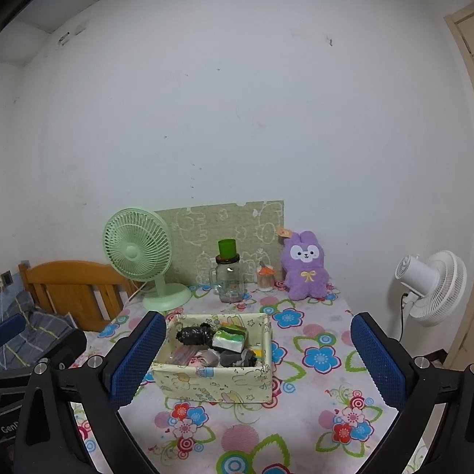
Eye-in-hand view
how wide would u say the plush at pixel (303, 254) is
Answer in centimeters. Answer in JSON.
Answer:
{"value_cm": 12.3}
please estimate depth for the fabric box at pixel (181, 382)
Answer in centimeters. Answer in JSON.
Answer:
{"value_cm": 29.7}
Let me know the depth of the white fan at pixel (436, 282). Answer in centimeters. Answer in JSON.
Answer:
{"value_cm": 58.4}
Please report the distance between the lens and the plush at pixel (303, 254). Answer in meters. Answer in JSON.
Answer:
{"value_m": 0.674}
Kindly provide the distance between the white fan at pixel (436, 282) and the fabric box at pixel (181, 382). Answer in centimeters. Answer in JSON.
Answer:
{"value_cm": 79.6}
